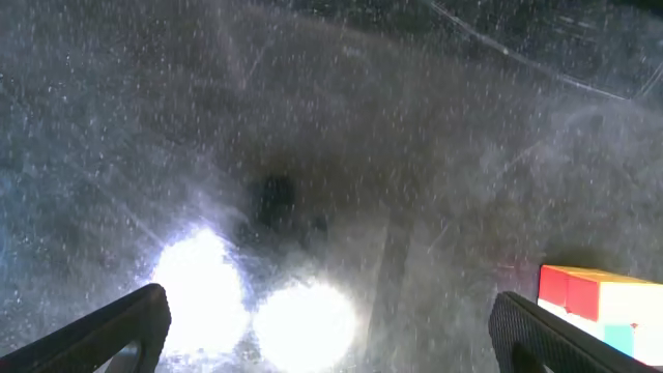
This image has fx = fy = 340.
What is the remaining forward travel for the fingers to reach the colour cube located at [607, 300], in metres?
around 0.079 m
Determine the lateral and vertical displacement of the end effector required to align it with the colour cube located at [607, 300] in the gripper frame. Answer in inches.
right by 6.6 in, down by 3.3 in
